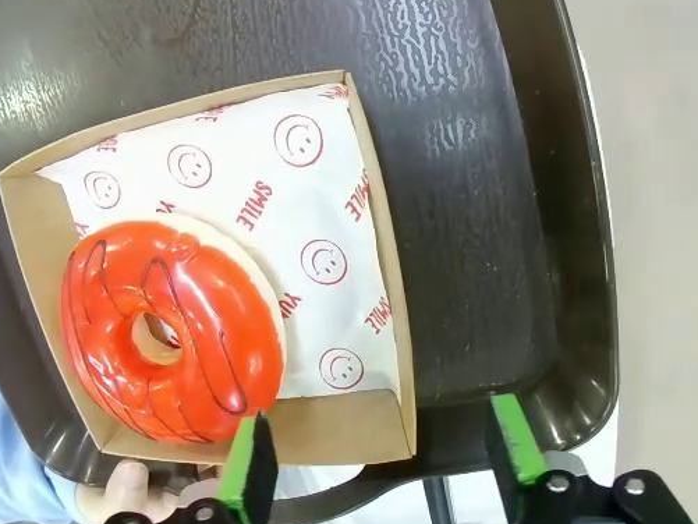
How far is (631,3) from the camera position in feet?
1.008

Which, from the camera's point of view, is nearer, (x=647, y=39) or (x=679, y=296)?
(x=647, y=39)

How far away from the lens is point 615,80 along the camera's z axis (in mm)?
329

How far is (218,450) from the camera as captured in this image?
7.01 inches

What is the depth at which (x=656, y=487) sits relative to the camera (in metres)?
0.086

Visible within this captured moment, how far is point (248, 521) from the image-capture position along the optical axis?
0.098m

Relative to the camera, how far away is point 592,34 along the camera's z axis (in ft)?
1.057

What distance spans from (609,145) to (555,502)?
0.332 meters

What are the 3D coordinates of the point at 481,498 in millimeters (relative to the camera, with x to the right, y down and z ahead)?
(132, 231, 449)

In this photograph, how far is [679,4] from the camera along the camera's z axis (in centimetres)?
29.8

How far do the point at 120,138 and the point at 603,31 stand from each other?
0.339 meters

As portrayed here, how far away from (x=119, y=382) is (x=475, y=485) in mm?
388

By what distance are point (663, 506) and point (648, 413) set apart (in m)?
0.398

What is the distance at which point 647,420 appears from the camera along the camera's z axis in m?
0.403

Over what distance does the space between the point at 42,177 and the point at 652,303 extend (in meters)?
0.434

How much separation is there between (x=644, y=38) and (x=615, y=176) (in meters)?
0.113

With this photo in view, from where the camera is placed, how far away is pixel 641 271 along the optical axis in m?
0.367

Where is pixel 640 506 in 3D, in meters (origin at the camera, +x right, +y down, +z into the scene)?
(0.060, 0.049, 0.082)

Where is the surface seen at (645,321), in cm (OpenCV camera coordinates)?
(25.4, 4.8, 37.8)
